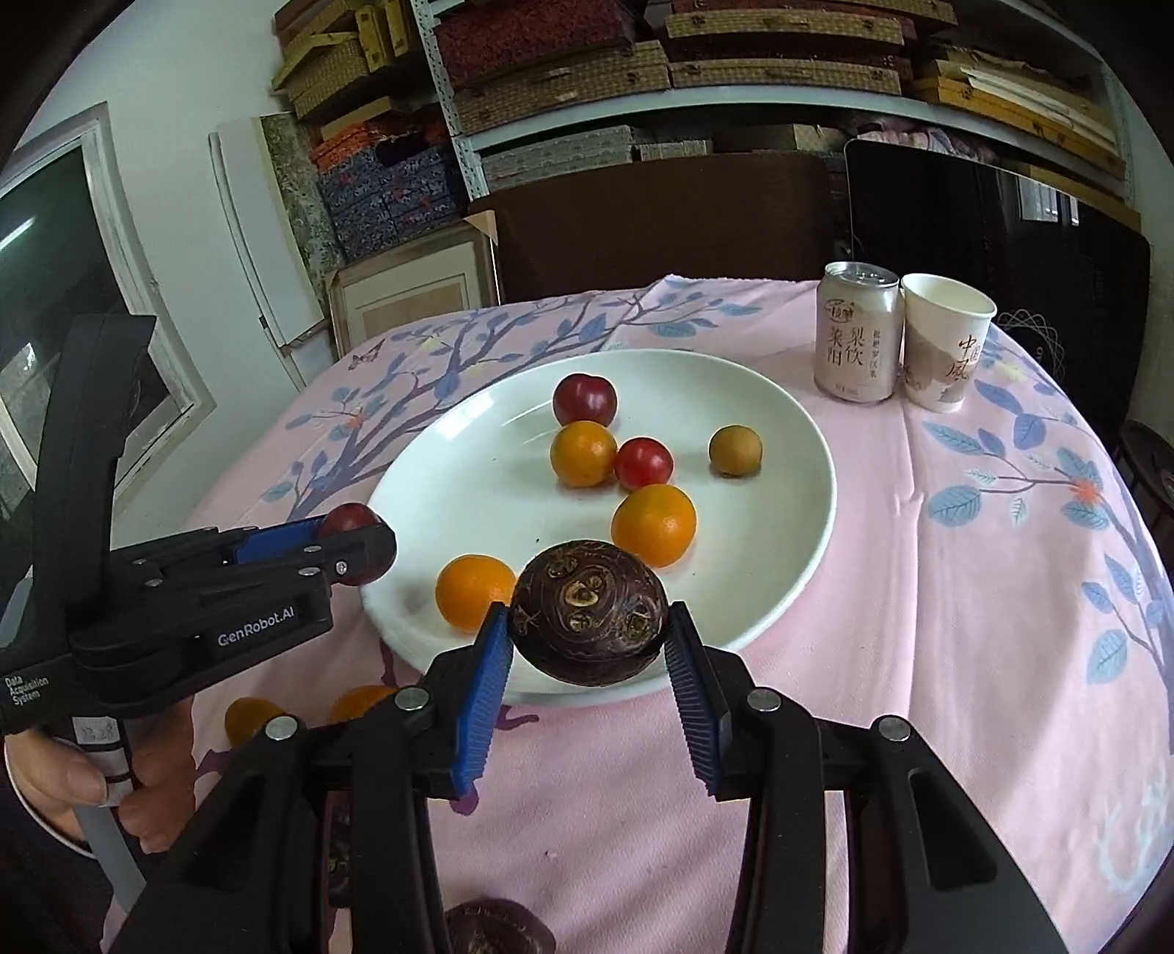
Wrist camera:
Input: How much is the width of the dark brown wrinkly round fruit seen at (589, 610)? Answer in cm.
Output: Around 3.9 centimetres, I'd say.
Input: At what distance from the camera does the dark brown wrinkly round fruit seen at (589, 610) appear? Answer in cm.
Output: Roughly 11.0 centimetres from the viewpoint.
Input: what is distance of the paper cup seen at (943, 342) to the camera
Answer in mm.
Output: 212 millimetres.
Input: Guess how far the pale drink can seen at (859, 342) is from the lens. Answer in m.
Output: Depth: 0.245 metres.
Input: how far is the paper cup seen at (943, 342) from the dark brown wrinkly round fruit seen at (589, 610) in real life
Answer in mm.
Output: The distance is about 281 millimetres.
